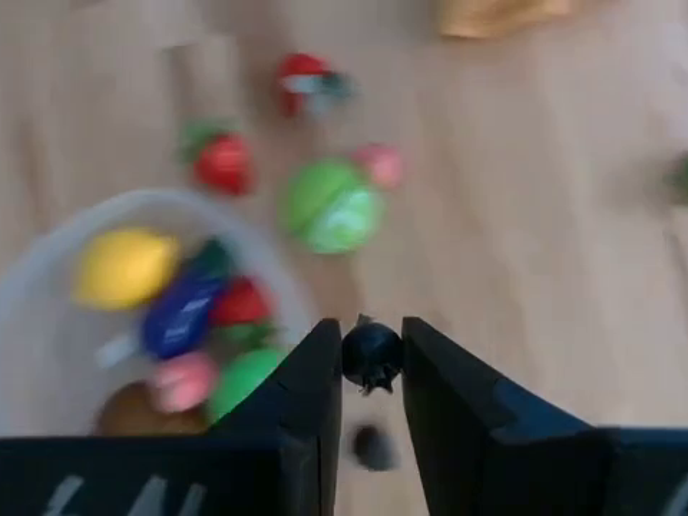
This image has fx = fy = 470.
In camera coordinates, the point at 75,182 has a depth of 27.3 centimeters.
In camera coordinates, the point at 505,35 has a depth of 27.3 centimeters.
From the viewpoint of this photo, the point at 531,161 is 27.0 centimeters away.
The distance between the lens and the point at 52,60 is 27.6 centimeters.
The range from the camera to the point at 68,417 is 26.9 centimeters.
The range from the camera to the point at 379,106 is 27.2 centimeters.
